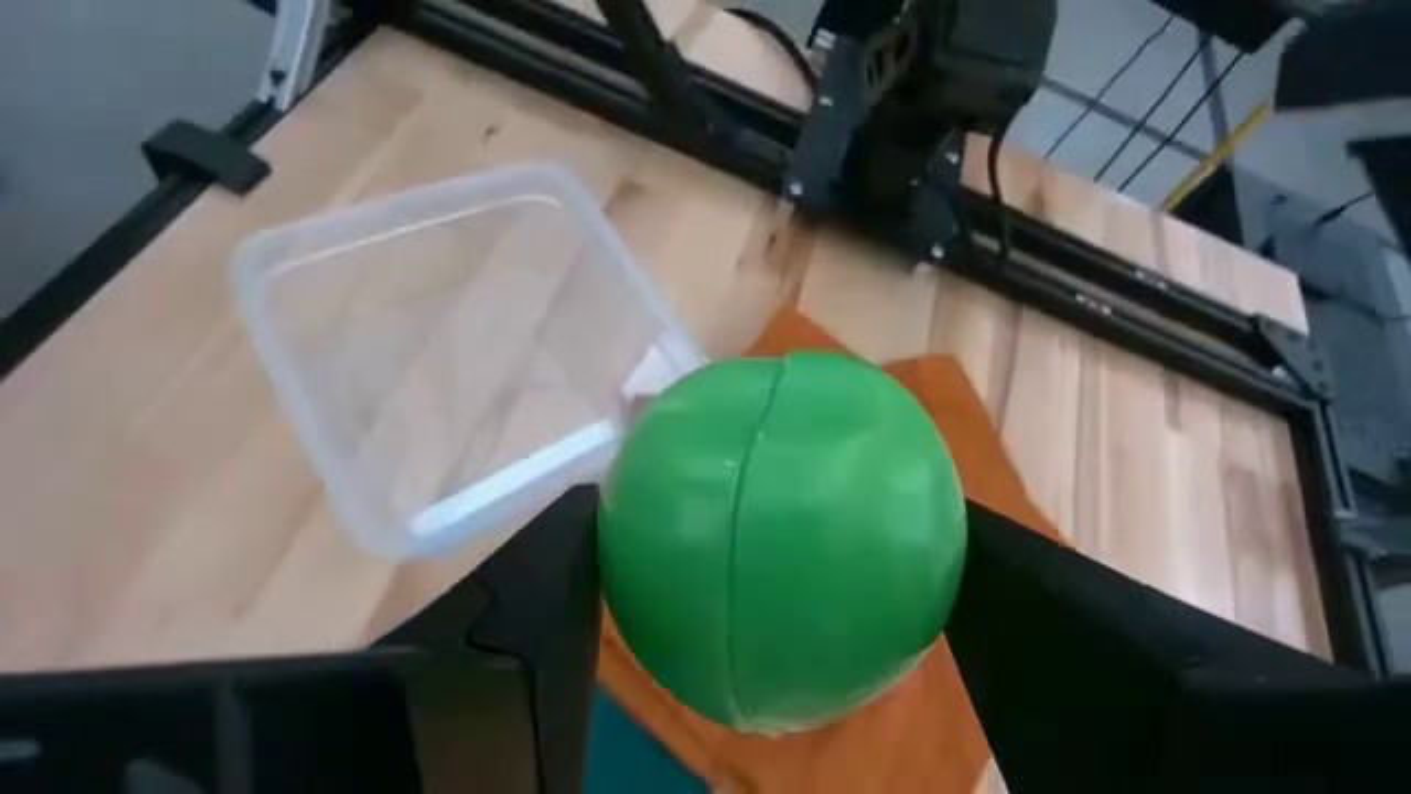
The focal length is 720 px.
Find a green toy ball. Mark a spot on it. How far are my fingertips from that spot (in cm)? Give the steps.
Where the fingertips would meet: pixel (769, 524), depth: about 10.9 cm
Green toy ball: pixel (781, 514), depth: about 7.8 cm
Forward = object depth - fingertip depth = 7.8 - 10.9 = -3.1 cm
Right of the fingertips: about -0.2 cm
Down from the fingertips: about -0.6 cm
Total distance = sqrt(forward^2 + right^2 + down^2) = sqrt((-3.1)^2 + (-0.2)^2 + (-0.6)^2) = 3.2 cm
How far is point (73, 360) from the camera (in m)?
0.330
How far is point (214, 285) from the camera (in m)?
0.366
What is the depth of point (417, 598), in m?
0.319
